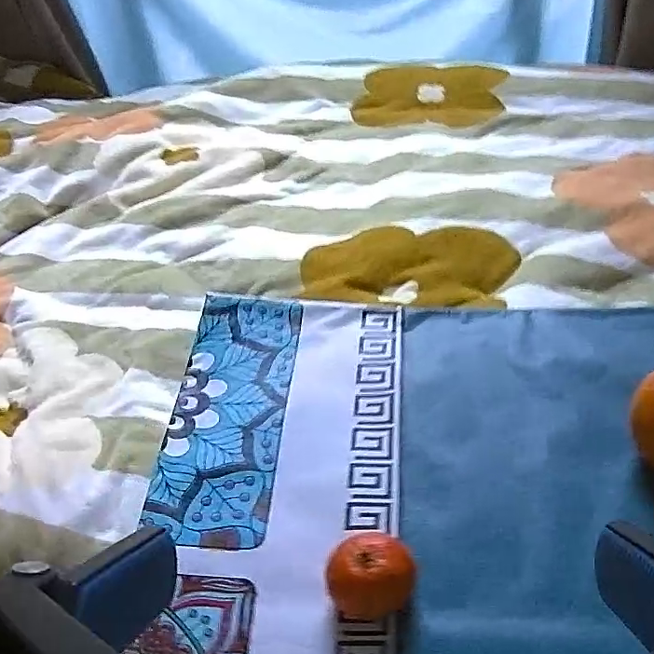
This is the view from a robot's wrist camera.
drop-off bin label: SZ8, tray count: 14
I'm curious how wide the small tangerine at (369, 575) is. I need it in centimetres. Roughly is fine.
=> Looks like 4 centimeters.
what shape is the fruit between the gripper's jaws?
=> it's round, like a slightly squashed ball.
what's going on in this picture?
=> a gripper's two dark jaws are reaching over a patterned mat with orange fruit on it, laid on a flowery, striped bedspread.
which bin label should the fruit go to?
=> it should go to bin SZ8.
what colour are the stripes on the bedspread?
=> they're white and a greyish green.
